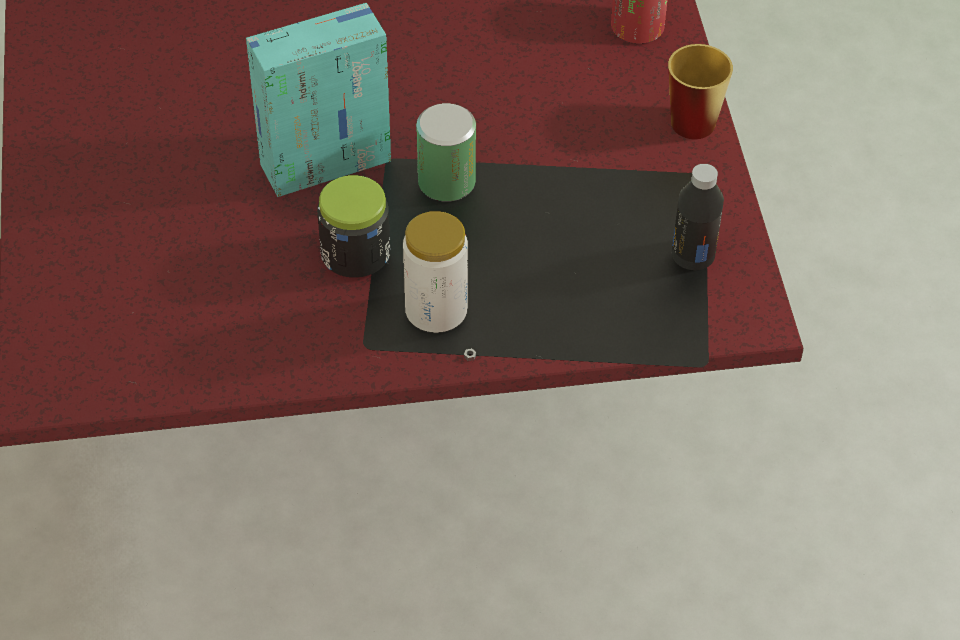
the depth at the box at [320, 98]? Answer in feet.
Approximately 7.8 feet.
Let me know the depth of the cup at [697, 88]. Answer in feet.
Approximately 8.1 feet.
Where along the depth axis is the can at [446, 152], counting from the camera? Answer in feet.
Approximately 7.9 feet.
